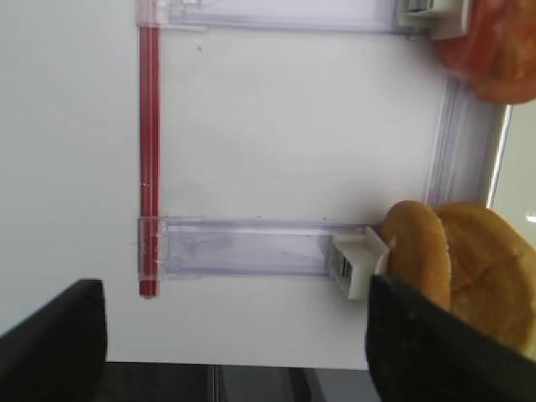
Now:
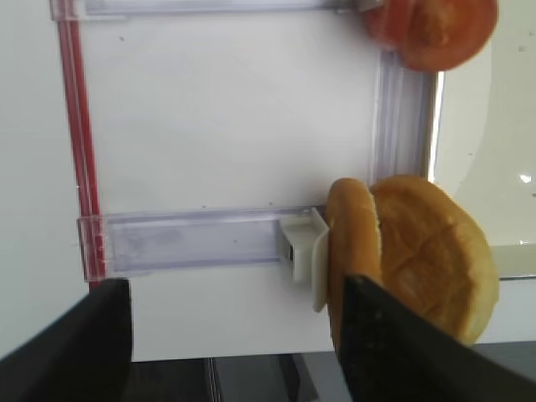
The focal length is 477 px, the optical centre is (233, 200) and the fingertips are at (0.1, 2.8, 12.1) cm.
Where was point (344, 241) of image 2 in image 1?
[412, 262]
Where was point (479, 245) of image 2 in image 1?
out of view
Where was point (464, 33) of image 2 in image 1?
out of view
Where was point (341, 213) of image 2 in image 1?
[409, 234]
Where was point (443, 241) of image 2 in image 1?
[506, 270]
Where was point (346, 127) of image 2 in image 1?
[406, 151]
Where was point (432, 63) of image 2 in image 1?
[503, 96]
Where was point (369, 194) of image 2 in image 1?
[437, 218]
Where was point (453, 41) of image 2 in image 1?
[528, 76]
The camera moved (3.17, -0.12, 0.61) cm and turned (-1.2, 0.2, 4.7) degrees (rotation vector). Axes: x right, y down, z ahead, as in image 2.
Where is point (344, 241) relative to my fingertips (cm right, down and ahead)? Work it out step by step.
Same point in image 1: (412, 262)
Lens distortion: small
Corrected for the turn = (412, 262) rotated by (1.2, -0.2, -4.7) degrees = (414, 237)
Disparity in x = 414 - 344 = 70 px
Pixels from centre = 414 - 233 = 181 px
Depth = (focal length * move right - pixels from centre * move ahead) / disparity = (477 * 3.17 - 181 * 0.61) / 70 = (1512.09 - 110.41) / 70 = 1401.68 / 70 = 20.0 cm
Right of the camera = (x - centre x) * depth / focal length = (344 - 233) * 20.0 / 477 = 4.7 cm
Down from the camera = (y - centre y) * depth / focal length = (241 - 200) * 20.0 / 477 = 1.7 cm
Offset = (right, down, depth) - fingertips = (4.7, 1.7, 20.0) - (0.1, 2.8, 12.1) = (4.6, -1.1, 7.9) cm
If I closed now, would that point be between the fingertips? no
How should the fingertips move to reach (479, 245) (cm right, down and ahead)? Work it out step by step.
Same point in image 1: out of view, so can't triangulate
Depth by eye ~ 20.5 cm
Right of the camera ~ 10.4 cm
Down from the camera ~ 1.9 cm
Offset = (right, down, depth) - fingertips = (10.4, 1.9, 20.5) - (0.1, 2.8, 12.1) = (10.3, -0.9, 8.4) cm
If I closed now, would that point be between the fingertips? no
